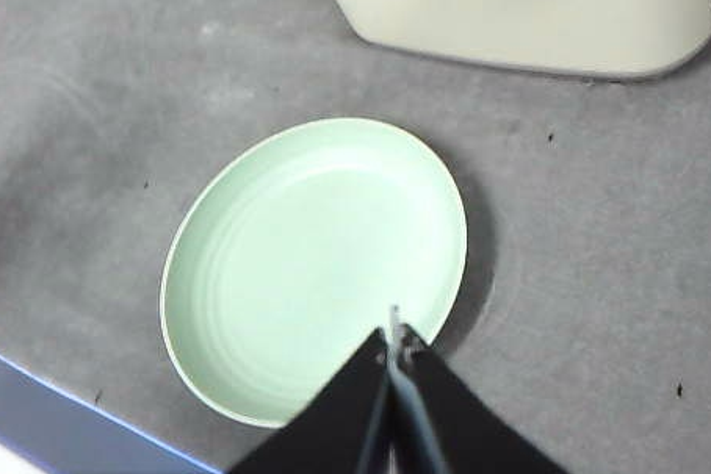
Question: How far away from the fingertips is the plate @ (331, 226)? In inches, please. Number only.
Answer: 12.5

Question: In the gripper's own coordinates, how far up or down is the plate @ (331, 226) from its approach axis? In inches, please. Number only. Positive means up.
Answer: -3.9

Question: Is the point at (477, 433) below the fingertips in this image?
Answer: yes

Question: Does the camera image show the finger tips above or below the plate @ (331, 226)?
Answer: below

